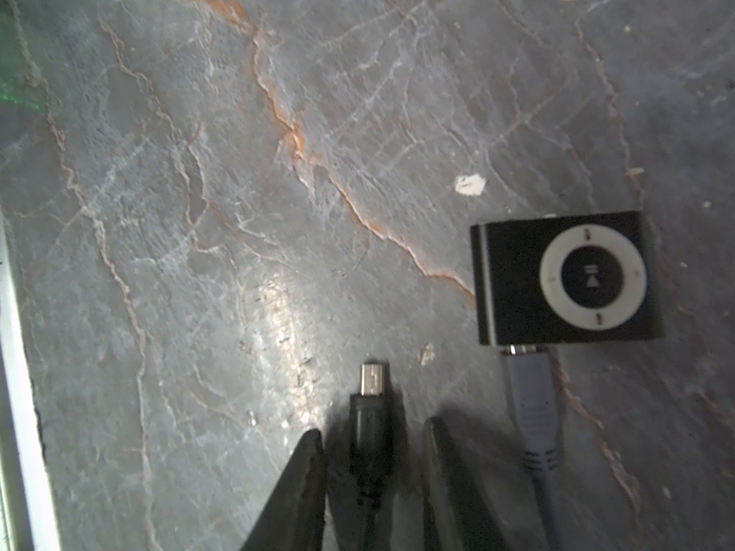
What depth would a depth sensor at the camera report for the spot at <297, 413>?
About 0.108 m
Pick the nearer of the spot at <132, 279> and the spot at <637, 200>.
The spot at <637, 200>
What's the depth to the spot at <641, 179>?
About 0.097 m
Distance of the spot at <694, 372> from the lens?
About 0.094 m
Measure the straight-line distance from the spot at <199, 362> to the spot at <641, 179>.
About 0.135 m
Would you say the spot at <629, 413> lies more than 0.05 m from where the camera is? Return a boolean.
True
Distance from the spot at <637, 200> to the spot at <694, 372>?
About 0.042 m
